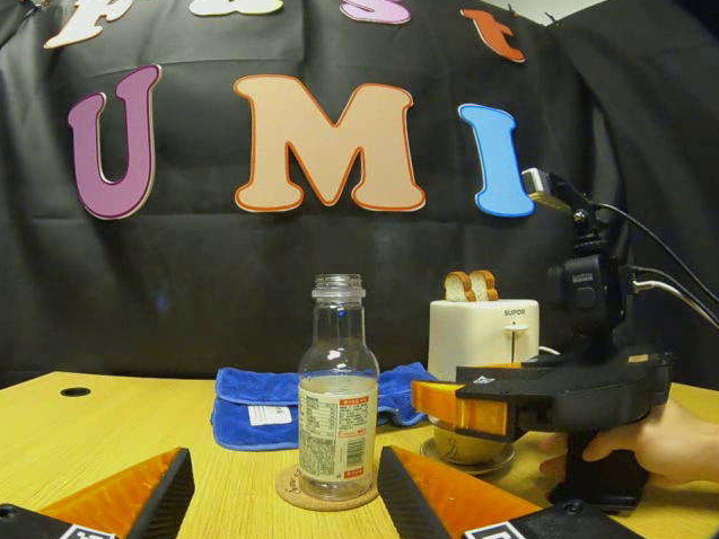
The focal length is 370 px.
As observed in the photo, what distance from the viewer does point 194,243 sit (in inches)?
22.88

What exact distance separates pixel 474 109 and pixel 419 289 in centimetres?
49.4

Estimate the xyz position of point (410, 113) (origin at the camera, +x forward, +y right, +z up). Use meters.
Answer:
(0.689, 0.120, 0.369)

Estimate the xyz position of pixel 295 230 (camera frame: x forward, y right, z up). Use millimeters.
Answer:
(622, -111, 79)

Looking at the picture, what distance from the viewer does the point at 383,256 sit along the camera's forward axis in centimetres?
66.5

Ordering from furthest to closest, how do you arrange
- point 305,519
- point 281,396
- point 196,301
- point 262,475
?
1. point 196,301
2. point 281,396
3. point 262,475
4. point 305,519

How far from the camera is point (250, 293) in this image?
60.8 centimetres

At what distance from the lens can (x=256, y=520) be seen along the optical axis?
0.197 m

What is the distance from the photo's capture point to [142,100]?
541mm

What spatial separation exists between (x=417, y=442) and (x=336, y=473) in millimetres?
155

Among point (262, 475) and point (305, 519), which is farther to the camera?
point (262, 475)

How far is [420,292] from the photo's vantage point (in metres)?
0.686

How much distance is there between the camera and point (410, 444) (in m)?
0.349

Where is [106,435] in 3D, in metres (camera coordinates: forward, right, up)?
(0.294, -0.280, -0.215)

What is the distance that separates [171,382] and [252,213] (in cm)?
37.1

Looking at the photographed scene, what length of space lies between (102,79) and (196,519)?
34.54 inches

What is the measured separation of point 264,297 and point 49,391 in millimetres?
429

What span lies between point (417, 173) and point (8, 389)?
2.884ft

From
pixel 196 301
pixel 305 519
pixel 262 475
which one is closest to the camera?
pixel 305 519

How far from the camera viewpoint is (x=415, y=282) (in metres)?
0.684

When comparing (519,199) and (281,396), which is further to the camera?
(519,199)

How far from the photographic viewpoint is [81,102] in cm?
51.5
